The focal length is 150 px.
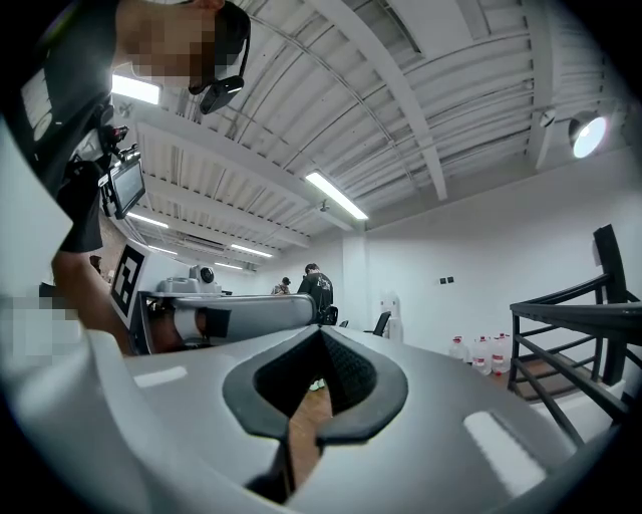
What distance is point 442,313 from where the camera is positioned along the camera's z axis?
5.632 feet

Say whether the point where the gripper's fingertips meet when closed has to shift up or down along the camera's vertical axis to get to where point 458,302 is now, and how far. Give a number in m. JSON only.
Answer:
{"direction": "down", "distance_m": 0.588}

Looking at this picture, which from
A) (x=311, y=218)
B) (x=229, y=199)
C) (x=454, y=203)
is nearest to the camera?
(x=454, y=203)

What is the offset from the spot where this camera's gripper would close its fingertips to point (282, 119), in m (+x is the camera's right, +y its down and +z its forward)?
(-0.425, -1.508, 1.188)

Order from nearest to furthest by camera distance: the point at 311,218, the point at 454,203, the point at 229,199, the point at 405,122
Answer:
the point at 405,122, the point at 454,203, the point at 229,199, the point at 311,218

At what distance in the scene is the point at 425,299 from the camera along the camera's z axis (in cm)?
192.3

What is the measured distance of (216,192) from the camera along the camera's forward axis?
7.155 feet

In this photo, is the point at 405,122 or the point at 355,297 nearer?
the point at 405,122

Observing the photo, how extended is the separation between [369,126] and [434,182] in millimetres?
1119

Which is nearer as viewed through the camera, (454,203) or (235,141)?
(235,141)

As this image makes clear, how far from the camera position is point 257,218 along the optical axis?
2.865 m

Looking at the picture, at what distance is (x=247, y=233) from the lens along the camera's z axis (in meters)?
3.572

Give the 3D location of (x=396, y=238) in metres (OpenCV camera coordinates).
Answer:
(1.244, -0.282, 2.405)

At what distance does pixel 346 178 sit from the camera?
2.080 metres

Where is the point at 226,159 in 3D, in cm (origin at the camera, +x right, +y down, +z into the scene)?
(-107.6, -107.4, 137.2)

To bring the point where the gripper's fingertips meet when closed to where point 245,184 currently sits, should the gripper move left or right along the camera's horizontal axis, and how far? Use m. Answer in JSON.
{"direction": "left", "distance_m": 1.195}

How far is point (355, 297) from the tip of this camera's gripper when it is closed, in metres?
2.649

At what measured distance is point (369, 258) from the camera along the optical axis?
266.2cm

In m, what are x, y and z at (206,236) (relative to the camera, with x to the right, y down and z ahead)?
(-2.828, -0.457, 3.169)

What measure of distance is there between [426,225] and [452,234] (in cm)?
42.1

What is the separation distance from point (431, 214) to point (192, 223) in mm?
4917

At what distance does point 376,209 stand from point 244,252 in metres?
3.446

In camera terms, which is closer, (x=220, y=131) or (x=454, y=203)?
(x=220, y=131)

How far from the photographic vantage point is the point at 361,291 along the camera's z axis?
8.334 feet

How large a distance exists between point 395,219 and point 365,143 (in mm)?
1386

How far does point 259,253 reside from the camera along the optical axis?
3634mm

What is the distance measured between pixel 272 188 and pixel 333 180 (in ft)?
2.934
